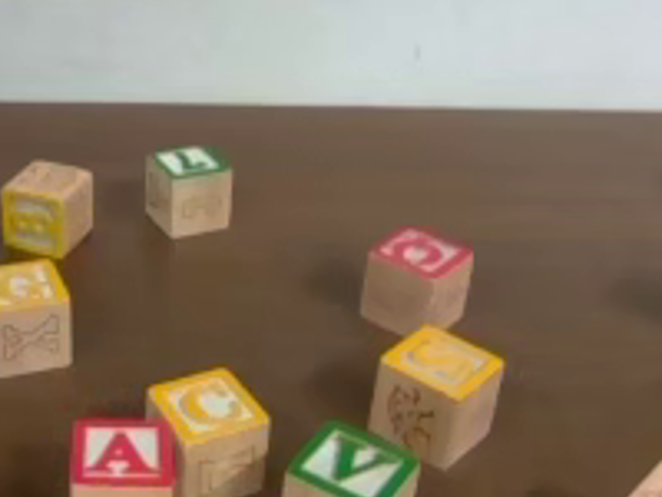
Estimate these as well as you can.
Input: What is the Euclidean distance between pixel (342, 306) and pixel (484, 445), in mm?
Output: ~91 millimeters
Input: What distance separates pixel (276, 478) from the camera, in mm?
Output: ~363 millimeters
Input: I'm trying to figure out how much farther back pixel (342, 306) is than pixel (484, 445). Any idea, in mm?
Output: ~64 millimeters
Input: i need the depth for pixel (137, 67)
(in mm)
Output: ~609 millimeters
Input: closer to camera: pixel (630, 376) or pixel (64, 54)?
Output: pixel (630, 376)
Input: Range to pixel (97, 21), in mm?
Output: ~591 millimeters
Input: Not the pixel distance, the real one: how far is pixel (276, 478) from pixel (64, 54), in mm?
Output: ~327 millimeters
